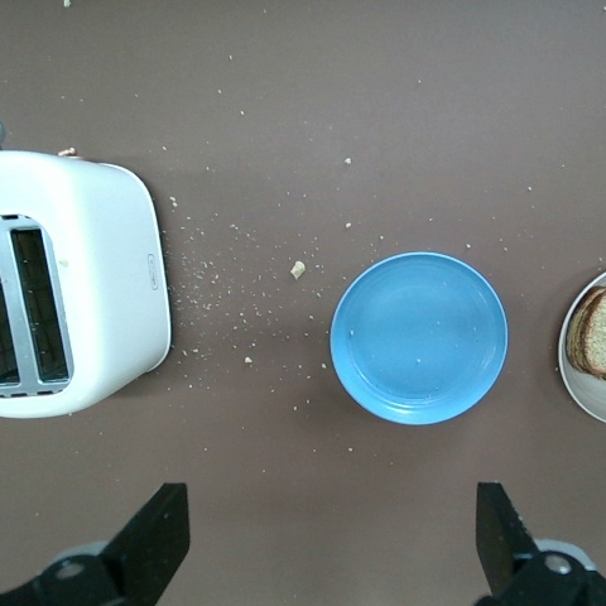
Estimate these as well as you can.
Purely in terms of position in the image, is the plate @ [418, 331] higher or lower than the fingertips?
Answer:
Higher
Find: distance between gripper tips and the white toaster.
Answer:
33.0 cm
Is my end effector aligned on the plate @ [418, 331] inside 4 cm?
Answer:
No
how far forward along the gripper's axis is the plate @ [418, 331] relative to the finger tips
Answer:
39.8 cm
